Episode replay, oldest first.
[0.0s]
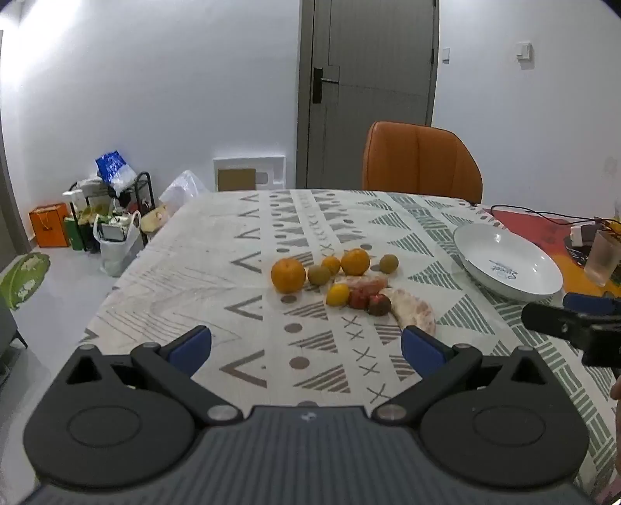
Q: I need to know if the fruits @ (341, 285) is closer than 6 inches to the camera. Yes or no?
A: No.
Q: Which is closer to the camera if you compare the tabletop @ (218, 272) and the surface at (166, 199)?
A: The tabletop @ (218, 272) is closest.
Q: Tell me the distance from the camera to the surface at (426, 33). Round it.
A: The surface at (426, 33) sits about 52 inches away.
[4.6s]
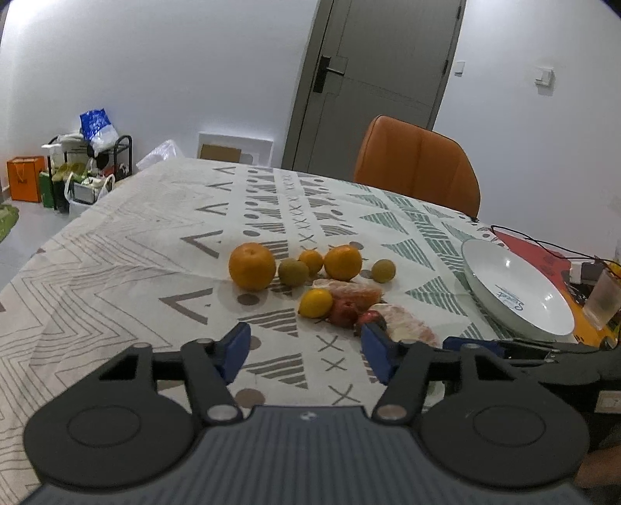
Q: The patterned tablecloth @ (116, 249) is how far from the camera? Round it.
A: Its depth is about 10 inches.
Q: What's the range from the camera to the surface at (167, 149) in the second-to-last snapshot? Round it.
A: Roughly 63 inches from the viewpoint.
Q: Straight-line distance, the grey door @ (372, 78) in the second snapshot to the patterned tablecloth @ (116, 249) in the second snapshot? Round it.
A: The distance is about 66 inches.
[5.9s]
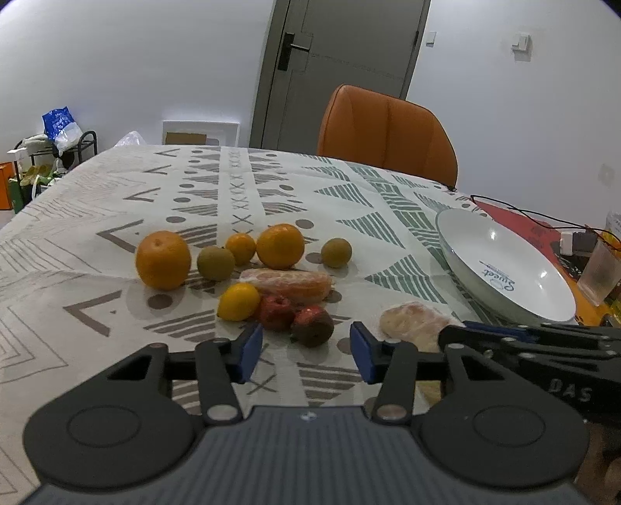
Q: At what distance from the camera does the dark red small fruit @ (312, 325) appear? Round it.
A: About 7 inches.
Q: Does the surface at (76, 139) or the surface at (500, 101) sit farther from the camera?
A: The surface at (76, 139) is further away.
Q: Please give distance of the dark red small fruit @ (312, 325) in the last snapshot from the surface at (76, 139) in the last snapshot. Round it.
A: Estimated: 71 inches.
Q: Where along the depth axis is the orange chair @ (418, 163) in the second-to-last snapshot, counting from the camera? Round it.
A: The camera is 33 inches from the orange chair @ (418, 163) in the second-to-last snapshot.
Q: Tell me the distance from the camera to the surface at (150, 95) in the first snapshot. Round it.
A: Close to 55 inches.
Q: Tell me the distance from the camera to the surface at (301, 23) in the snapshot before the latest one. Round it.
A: It's roughly 48 inches from the lens.
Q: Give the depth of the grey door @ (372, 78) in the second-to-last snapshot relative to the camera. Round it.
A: About 56 inches.
